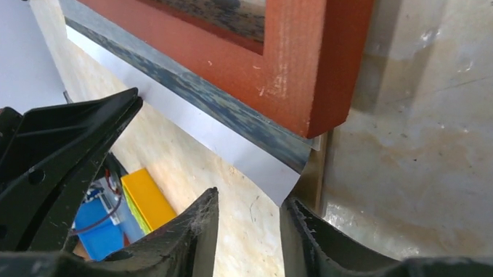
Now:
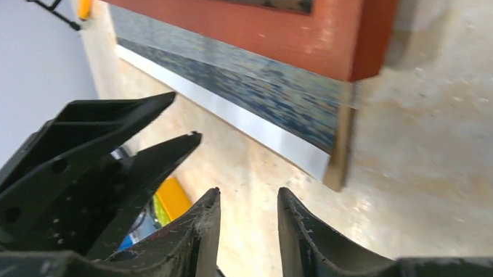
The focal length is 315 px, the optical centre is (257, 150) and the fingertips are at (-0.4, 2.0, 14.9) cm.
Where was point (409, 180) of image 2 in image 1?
[387, 219]
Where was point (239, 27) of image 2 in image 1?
[185, 46]
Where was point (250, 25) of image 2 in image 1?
[196, 47]
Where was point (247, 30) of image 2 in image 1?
[193, 51]
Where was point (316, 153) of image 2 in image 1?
[284, 171]
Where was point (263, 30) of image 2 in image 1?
[210, 57]
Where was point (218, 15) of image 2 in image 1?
[161, 26]
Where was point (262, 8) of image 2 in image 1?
[208, 31]
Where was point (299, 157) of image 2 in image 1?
[261, 173]
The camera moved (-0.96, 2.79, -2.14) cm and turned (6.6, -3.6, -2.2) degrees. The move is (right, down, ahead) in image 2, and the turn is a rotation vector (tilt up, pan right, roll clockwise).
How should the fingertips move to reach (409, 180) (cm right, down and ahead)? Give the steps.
Same point in image 1: (387, 219)
Lens distortion: small
Corrected for the turn = (387, 219) rotated by (-6.6, 3.6, 2.2) degrees = (412, 267)
Parallax in y = 267 − 180 = 87 px
Pixels from centre = 267 − 150 = 117 px
Depth = (focal length × move down − pixels from centre × move ahead) ÷ parallax = (315 × 2.79 − 117 × (-2.14)) ÷ 87 = (878.85 − (-250.38)) ÷ 87 = 1129.23 ÷ 87 = 13.0 cm
Right of the camera = (x − centre x) × depth ÷ focal length = (409 − 257) × 13.0 ÷ 315 = 6.3 cm
Down from the camera = (y − centre y) × depth ÷ focal length = (180 − 150) × 13.0 ÷ 315 = 1.2 cm
Offset = (right, down, depth) − fingertips = (6.3, 1.2, 13.0) − (-0.4, 2.0, 14.9) = (6.7, -0.8, -1.9) cm
Between the fingers? no
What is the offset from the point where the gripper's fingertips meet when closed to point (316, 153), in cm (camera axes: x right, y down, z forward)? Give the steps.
Same point in image 1: (284, 171)
Lens distortion: small
Corrected for the turn = (284, 171) rotated by (-6.6, 3.6, 2.2) degrees = (303, 210)
Parallax in y = 210 − 153 = 57 px
Pixels from centre = 210 − 150 = 60 px
Depth = (focal length × move down − pixels from centre × move ahead) ÷ parallax = (315 × 2.79 − 60 × (-2.14)) ÷ 57 = (878.85 − (-128.4)) ÷ 57 = 1007.25 ÷ 57 = 17.7 cm
Right of the camera = (x − centre x) × depth ÷ focal length = (316 − 257) × 17.7 ÷ 315 = 3.3 cm
Down from the camera = (y − centre y) × depth ÷ focal length = (153 − 150) × 17.7 ÷ 315 = 0.2 cm
Offset = (right, down, depth) − fingertips = (3.3, 0.2, 17.7) − (-0.4, 2.0, 14.9) = (3.7, -1.8, 2.8) cm
Between the fingers? no
